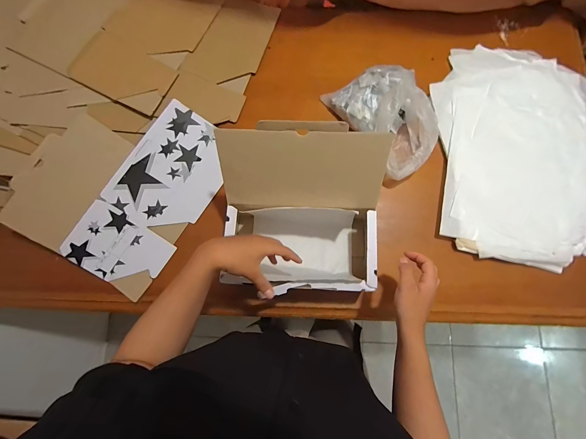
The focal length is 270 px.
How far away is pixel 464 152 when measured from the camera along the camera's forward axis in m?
0.60

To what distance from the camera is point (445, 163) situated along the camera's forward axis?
1.986 ft

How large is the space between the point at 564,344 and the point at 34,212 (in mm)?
2056

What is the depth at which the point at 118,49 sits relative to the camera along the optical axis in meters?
0.61

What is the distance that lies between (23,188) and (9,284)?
34.4 cm

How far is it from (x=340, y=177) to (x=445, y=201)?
26.6 centimetres

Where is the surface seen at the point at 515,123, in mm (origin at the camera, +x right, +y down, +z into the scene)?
(502, -218, 613)

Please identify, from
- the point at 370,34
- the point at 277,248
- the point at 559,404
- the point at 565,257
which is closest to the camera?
the point at 277,248

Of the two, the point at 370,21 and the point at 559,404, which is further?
the point at 559,404

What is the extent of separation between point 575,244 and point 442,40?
0.56 m

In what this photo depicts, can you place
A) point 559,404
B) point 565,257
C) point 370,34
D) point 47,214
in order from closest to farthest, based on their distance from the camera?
1. point 565,257
2. point 47,214
3. point 370,34
4. point 559,404

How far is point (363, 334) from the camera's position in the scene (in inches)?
50.35

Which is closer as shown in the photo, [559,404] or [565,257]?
[565,257]

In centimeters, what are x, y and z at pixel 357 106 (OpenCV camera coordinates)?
(14.4, -25.3, 60.5)

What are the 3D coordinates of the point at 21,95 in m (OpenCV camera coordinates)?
(-0.568, -0.260, 0.568)

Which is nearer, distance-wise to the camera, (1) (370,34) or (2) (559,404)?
(1) (370,34)

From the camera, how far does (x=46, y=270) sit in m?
0.73

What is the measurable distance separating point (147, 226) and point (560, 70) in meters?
1.03

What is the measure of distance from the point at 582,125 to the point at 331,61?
585 mm

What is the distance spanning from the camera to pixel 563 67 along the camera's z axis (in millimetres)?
649

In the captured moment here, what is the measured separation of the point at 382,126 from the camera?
56.0 centimetres

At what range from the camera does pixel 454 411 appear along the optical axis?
1.20 metres

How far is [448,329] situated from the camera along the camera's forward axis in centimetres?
125.3
